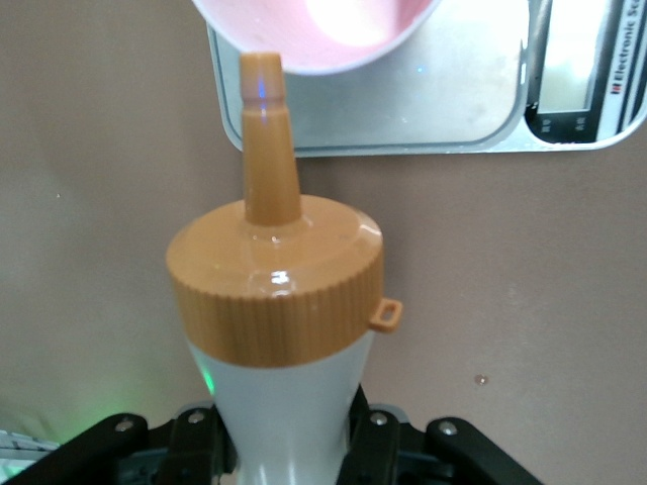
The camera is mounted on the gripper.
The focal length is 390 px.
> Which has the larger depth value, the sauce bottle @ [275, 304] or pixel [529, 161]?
Pixel [529, 161].
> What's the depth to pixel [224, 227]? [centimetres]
9.0 cm.
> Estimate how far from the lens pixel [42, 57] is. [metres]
0.255 m.
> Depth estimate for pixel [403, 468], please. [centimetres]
10.5 cm.
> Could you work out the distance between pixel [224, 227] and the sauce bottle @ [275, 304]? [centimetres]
2.8 cm.
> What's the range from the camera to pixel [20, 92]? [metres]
0.270 m.
